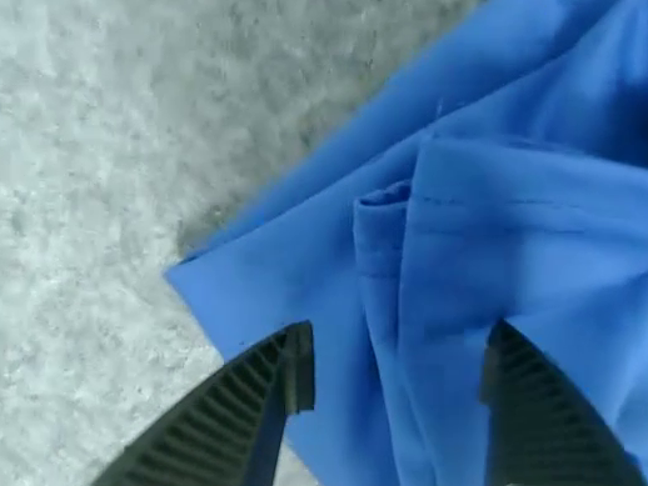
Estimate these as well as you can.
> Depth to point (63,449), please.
182 millimeters
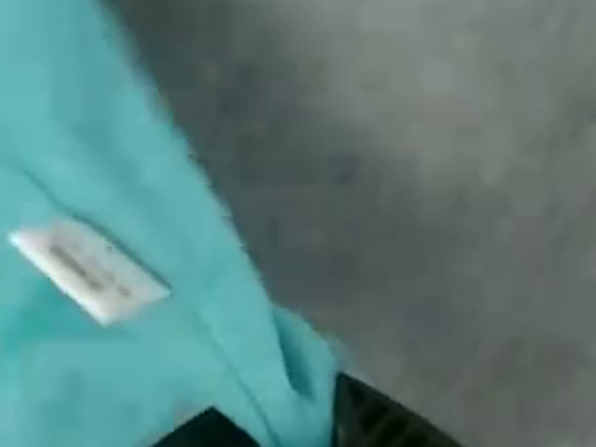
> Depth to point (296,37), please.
232 millimeters
